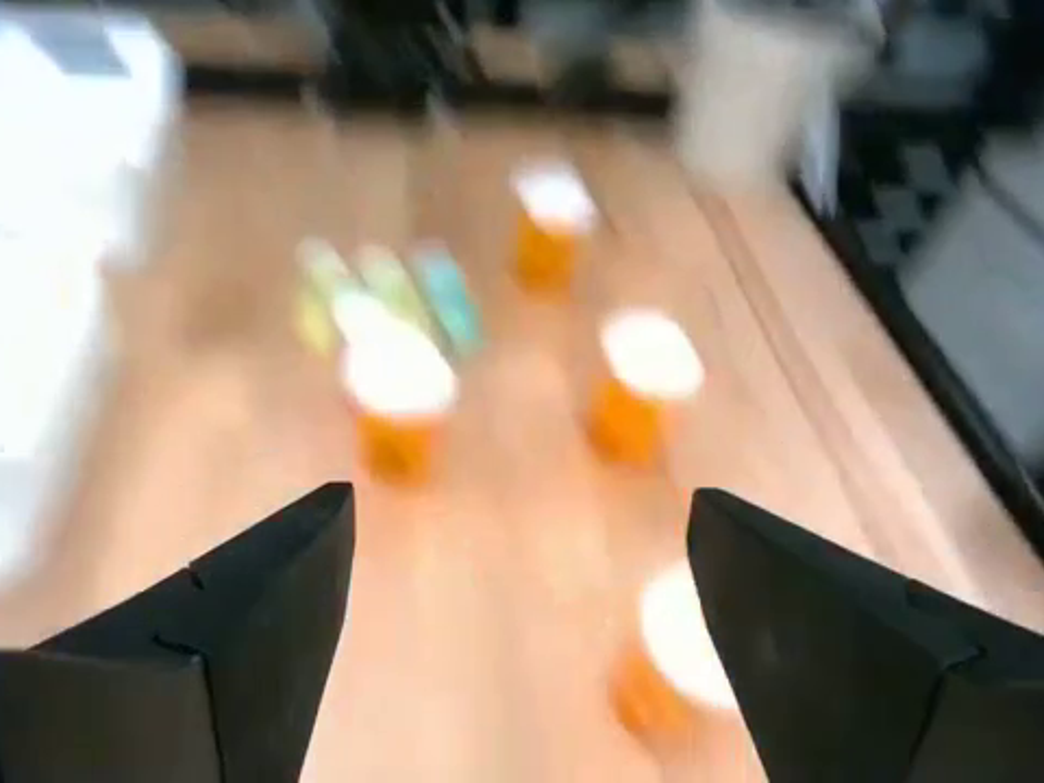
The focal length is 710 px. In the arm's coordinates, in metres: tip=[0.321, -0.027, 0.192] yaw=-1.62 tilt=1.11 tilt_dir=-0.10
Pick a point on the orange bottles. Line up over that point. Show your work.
Orange bottles: at (399, 407)
Where the gripper would land: below the image
Offset right in the image ≈ -0.026 m
Offset up in the image ≈ 0.160 m
Image right, in the arm's axes = (cos(yaw), sin(yaw)) = (cos(-1.62), sin(-1.62)) = (-0.049, -0.999)
Image up, in the arm's axes = (-sin(yaw), cos(yaw)) = (0.999, -0.049)
Move = offset right × image right + offset up × image up = -0.026 × (-0.049, -0.999) + 0.160 × (0.999, -0.049) = (0.161, 0.018) m
Target = tip + move = (0.321, -0.027) + (0.161, 0.018) = (0.482, -0.009) m
Distance to move = √(0.161² + 0.018²) = 0.162 m
Already lined up (within 0.02 m)? 0.162 ≥ 0.02, so no
